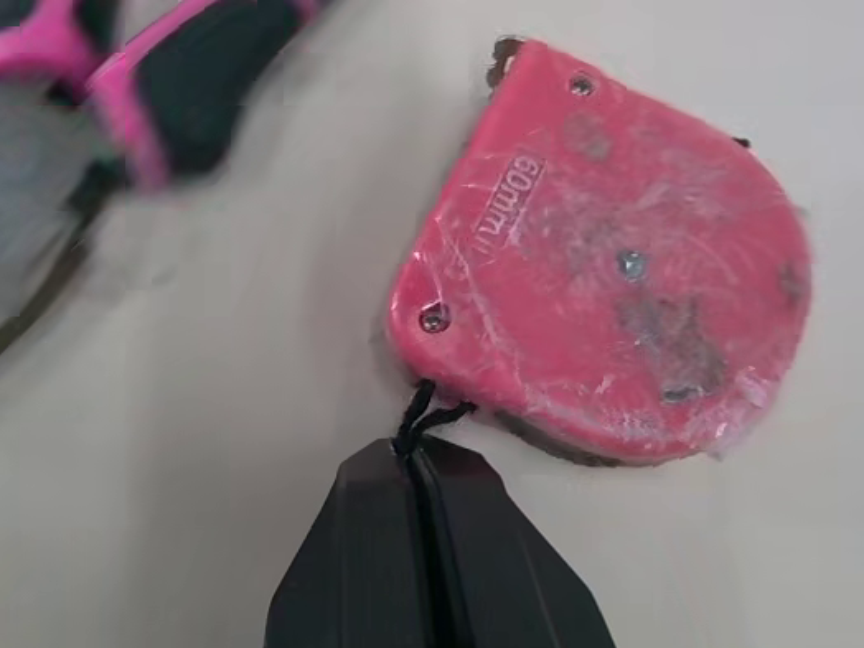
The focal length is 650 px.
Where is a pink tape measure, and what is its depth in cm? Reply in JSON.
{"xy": [602, 287], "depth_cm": 9.7}
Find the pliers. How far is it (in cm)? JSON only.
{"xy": [81, 122], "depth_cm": 10.8}
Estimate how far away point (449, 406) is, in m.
0.106
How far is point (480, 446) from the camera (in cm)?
10.7
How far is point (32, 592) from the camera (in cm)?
9.8
